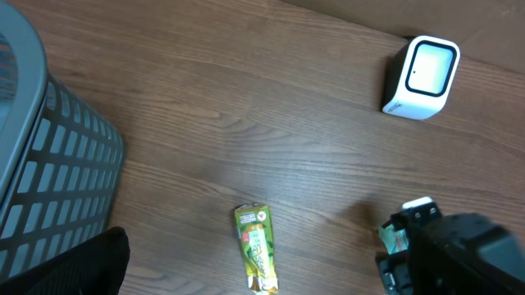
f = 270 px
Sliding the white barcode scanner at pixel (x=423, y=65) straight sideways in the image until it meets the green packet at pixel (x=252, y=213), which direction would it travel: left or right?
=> left
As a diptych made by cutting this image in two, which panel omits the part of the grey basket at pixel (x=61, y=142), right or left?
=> right
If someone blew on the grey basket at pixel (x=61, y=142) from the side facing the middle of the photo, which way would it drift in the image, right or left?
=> left
